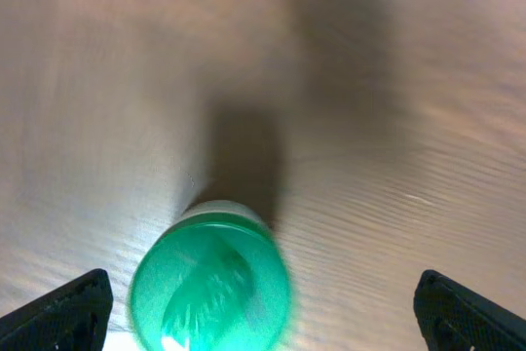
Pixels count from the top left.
Q: Are my fingertips within 2 cm of the green-lidded jar? True or false?
A: False.
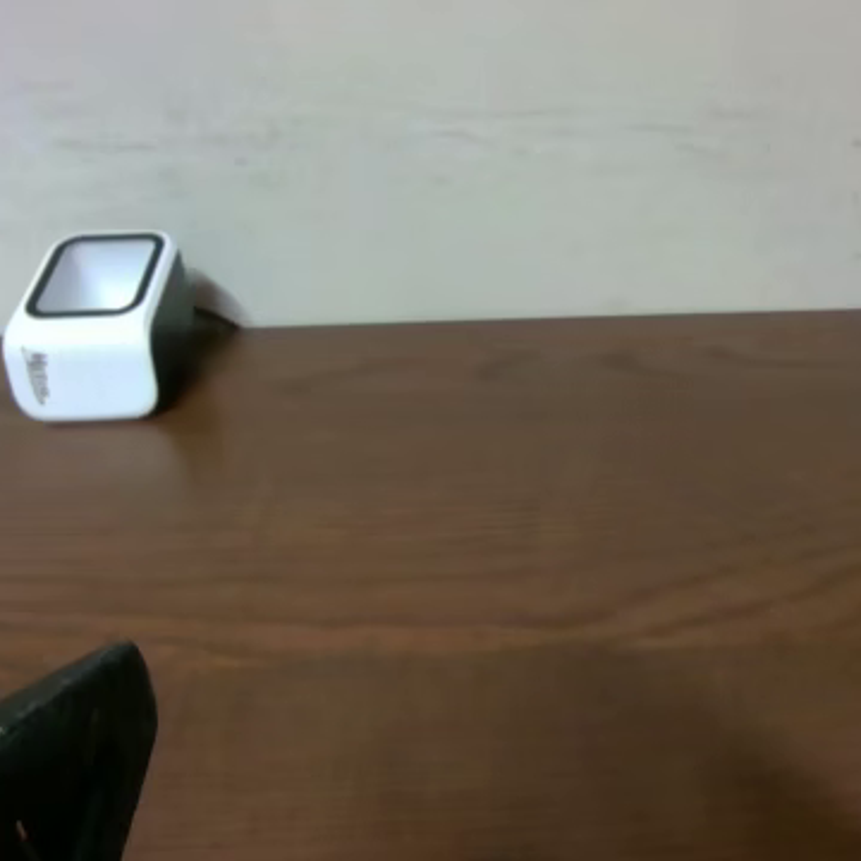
Q: Are my fingertips within 20 cm of the white barcode scanner? True or false?
A: False.
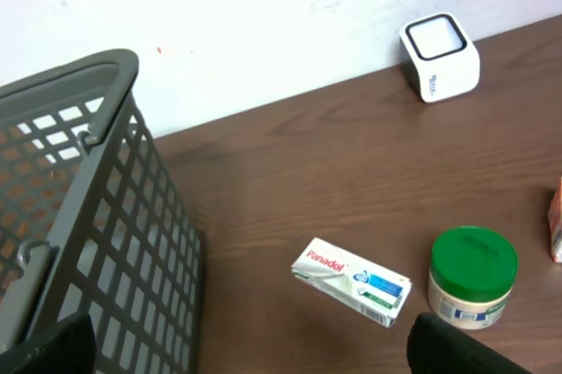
Q: Are my fingertips within 43 cm of the green-lidded jar? True or false?
A: True.
